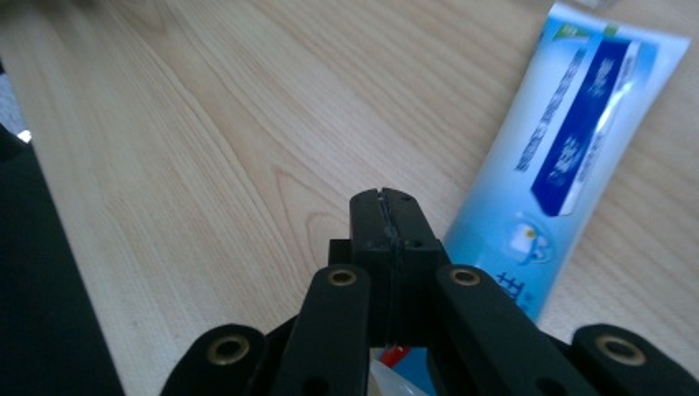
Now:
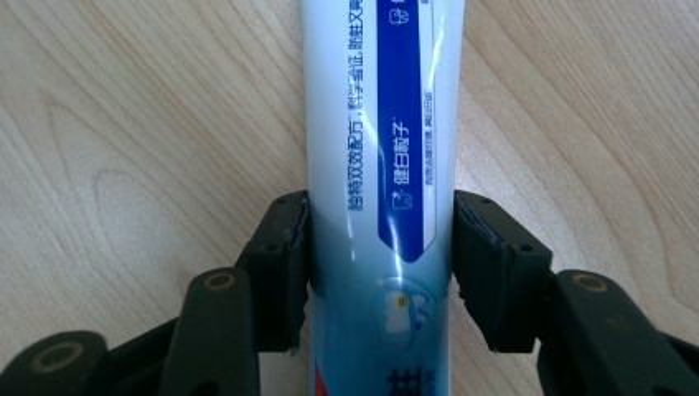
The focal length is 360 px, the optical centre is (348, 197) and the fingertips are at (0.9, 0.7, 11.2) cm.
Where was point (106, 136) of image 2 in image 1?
[316, 190]
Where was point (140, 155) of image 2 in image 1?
[340, 201]
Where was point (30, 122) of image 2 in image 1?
[265, 186]
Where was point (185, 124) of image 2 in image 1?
[373, 178]
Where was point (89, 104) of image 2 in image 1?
[305, 172]
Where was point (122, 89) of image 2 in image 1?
[329, 161]
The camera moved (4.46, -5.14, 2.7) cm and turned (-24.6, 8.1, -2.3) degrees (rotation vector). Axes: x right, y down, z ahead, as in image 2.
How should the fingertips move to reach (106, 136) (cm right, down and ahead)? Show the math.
In image 1: (316, 190)
Lens distortion: small
Corrected for the turn = (316, 190) rotated by (24.6, -8.1, 2.3) degrees = (260, 18)
Parallax in x = 260 − 106 = 154 px
Pixels from centre = 260 − 348 = -88 px
Depth = (focal length × move right − pixels from centre × move ahead) / parallax = (360 × 4.46 − (-88) × 2.7) / 154 = (1605.6 − (-237.6)) / 154 = 1843.2 / 154 = 12.0 cm
Right of the camera = (x − centre x) × depth / focal length = (106 − 348) × 12.0 / 360 = -8.1 cm
Down from the camera = (y − centre y) × depth / focal length = (136 − 197) × 12.0 / 360 = -2.0 cm
From the fingertips = (right, down, depth) − fingertips = (-8.1, -2.0, 12.0) − (0.9, 0.7, 11.2) = (-9.0, -2.7, 0.8) cm
Between the fingers? no
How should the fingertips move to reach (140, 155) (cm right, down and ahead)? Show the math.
In image 1: (340, 201)
Lens distortion: small
Corrected for the turn = (340, 201) rotated by (24.6, -8.1, 2.3) degrees = (288, 34)
Parallax in x = 288 − 140 = 148 px
Pixels from centre = 288 − 348 = -60 px
Depth = (focal length × move right − pixels from centre × move ahead) / parallax = (360 × 4.46 − (-60) × 2.7) / 148 = (1605.6 − (-162)) / 148 = 1767.6 / 148 = 11.9 cm
Right of the camera = (x − centre x) × depth / focal length = (140 − 348) × 11.9 / 360 = -6.9 cm
Down from the camera = (y − centre y) × depth / focal length = (155 − 197) × 11.9 / 360 = -1.4 cm
From the fingertips = (right, down, depth) − fingertips = (-6.9, -1.4, 11.9) − (0.9, 0.7, 11.2) = (-7.8, -2.1, 0.7) cm
Between the fingers? no
